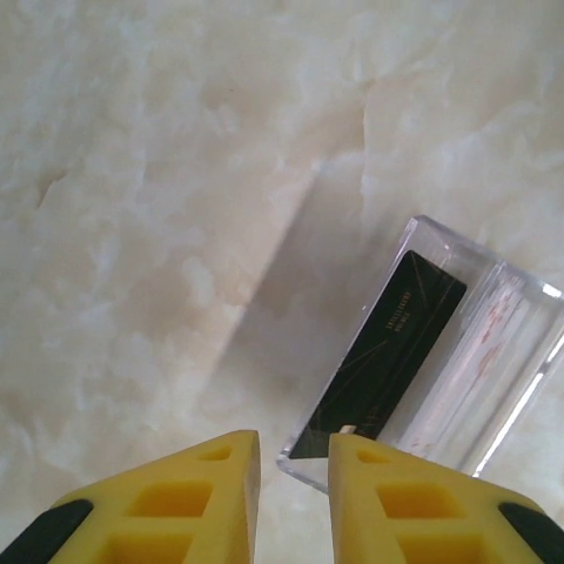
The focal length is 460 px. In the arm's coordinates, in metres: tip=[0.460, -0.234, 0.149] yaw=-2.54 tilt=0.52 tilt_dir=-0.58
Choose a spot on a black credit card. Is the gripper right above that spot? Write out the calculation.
Black credit card: at (398, 346)
Spot straight below the gripper: (336, 387)
Error right in the picture ~ 0.022 m
Error up in the picture ~ 0.013 m
Picture right, in the arm's axes = (cos(yaw), sin(yaw)) = (cos(-2.54), sin(-2.54)) = (-0.824, -0.566)
Picture up, in the arm's axes = (-sin(yaw), cos(yaw)) = (0.566, -0.824)
Move = error right * picture right + error up * picture up = 0.022 * (-0.824, -0.566) + 0.013 * (0.566, -0.824) = (-0.011, -0.023) m
Target = tip + move = (0.460, -0.234) + (-0.011, -0.023) = (0.449, -0.257) m
Length of the move = sqrt((-0.011)**2 + (-0.023)**2) = 0.025 m
Lined up (within 0.02 m)? 0.025 >= 0.02, so no
